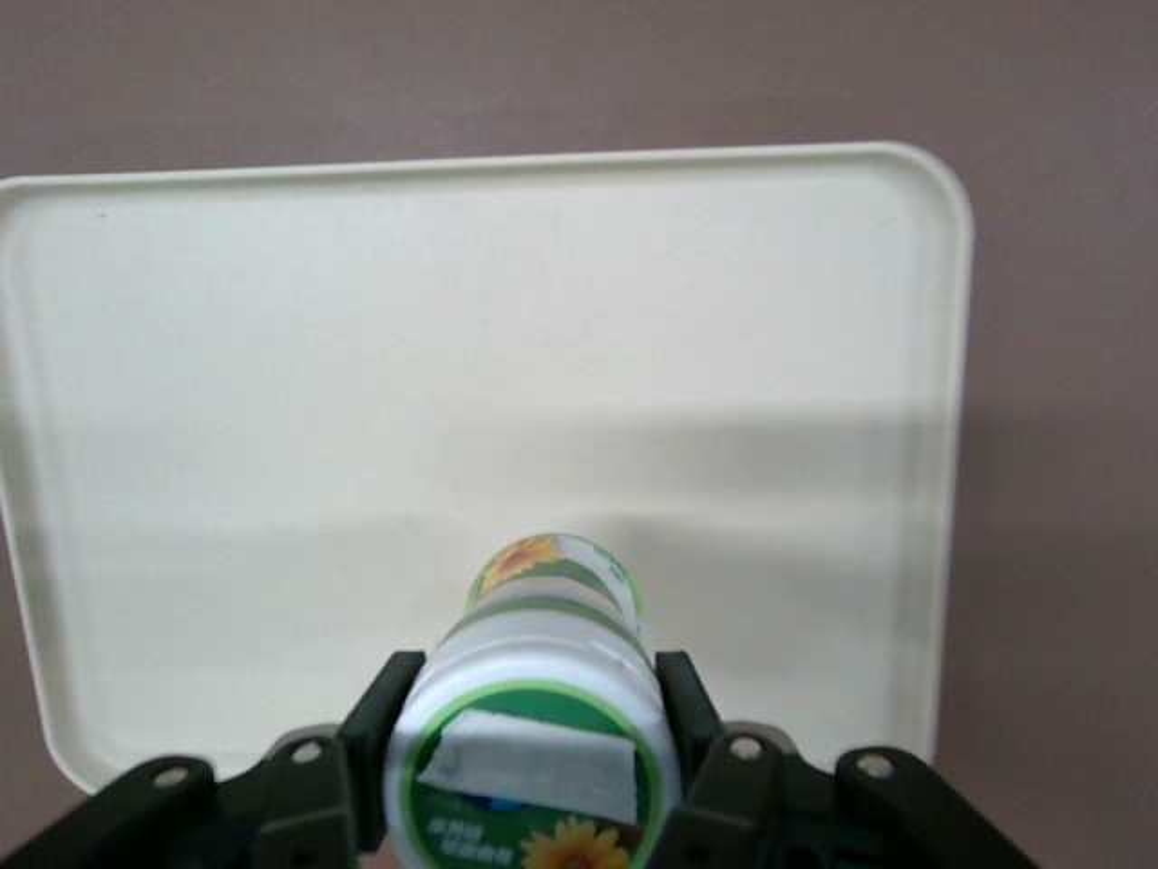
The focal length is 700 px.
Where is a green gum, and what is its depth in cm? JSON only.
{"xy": [538, 716], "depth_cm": 11.4}
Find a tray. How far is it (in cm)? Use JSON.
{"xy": [218, 346], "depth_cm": 27.7}
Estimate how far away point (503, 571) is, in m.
0.173
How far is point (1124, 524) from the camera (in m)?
0.274
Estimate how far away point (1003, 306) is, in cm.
26.2
